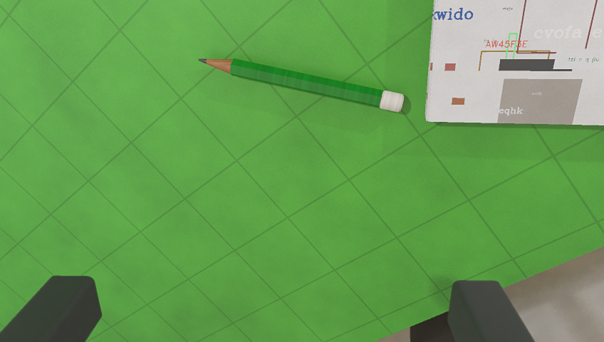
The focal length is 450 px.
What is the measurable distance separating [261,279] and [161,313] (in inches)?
3.78

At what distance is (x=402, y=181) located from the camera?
263 millimetres

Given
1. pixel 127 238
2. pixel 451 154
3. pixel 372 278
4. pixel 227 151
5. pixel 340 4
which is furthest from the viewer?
pixel 127 238

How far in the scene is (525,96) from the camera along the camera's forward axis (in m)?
0.217

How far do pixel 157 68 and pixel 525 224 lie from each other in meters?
0.230

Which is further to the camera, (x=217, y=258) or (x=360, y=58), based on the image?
(x=217, y=258)

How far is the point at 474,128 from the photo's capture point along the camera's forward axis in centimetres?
24.1

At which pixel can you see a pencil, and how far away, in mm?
[309,83], 238 mm

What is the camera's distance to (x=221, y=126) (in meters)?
0.269

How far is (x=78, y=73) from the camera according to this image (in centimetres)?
27.2

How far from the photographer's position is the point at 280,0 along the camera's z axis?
23.0 centimetres

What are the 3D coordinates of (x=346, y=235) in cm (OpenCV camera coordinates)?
(2.8, 4.1, 28.8)

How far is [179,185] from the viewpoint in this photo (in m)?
0.295

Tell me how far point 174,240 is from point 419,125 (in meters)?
0.185

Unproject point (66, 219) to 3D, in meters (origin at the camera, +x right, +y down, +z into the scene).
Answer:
(-0.171, 0.035, 0.328)

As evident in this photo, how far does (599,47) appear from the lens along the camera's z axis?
0.201 m

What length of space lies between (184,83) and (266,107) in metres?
0.049

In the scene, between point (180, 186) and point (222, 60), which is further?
point (180, 186)
